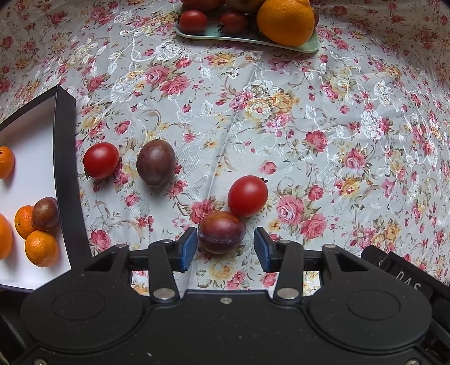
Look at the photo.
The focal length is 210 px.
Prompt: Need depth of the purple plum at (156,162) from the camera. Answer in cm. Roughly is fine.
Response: ~16 cm

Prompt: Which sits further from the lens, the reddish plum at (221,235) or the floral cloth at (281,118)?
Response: The floral cloth

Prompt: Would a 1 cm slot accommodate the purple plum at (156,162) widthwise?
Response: Nope

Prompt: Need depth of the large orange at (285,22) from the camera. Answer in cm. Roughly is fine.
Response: ~16 cm

